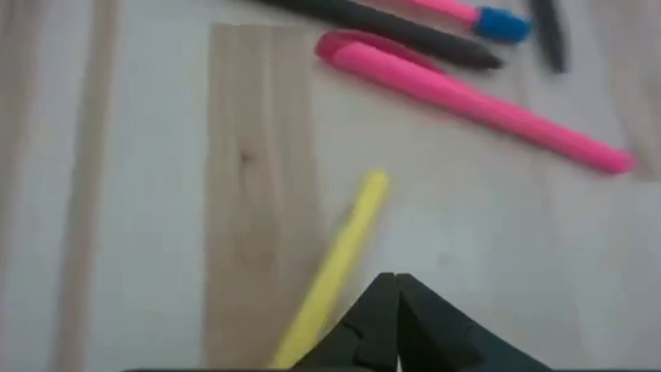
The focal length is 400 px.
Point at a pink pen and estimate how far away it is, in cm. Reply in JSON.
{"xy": [360, 53], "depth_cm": 15.3}
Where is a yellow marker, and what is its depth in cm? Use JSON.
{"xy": [345, 253], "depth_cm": 13.7}
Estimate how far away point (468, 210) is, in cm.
15.3
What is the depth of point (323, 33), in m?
0.164
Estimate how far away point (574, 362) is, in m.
0.144
